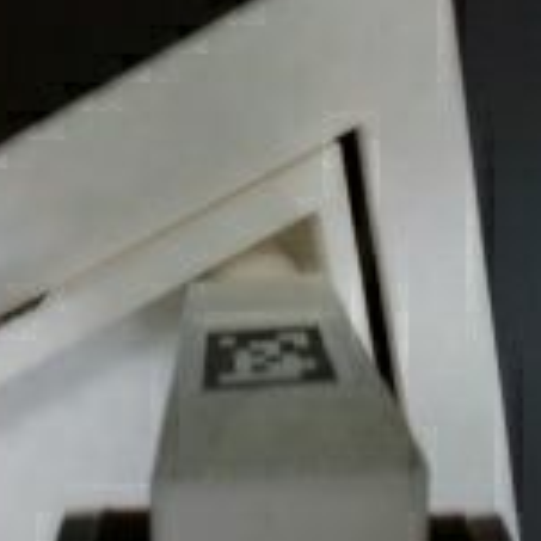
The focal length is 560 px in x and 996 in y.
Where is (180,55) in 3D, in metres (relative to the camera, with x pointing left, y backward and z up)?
(0.019, -0.117, 0.025)

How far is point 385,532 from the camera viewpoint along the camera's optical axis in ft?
0.211

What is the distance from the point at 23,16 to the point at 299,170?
0.254 ft

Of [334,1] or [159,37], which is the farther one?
[159,37]

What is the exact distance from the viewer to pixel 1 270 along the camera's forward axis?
0.412ft

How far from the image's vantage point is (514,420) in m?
0.158

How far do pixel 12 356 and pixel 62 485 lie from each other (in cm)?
4.3

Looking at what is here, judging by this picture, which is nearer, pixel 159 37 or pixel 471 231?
pixel 471 231

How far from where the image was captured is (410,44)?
11.6cm

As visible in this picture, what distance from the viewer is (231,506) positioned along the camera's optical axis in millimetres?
63

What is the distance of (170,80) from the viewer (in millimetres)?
118

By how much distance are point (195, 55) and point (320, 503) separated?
0.070 meters

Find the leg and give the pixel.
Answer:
(281,446)

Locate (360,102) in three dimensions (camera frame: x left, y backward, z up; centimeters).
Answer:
(-1.9, -11.8, 2.0)

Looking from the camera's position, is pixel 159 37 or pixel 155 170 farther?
pixel 159 37

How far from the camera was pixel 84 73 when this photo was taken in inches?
5.69

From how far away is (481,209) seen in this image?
0.148 metres
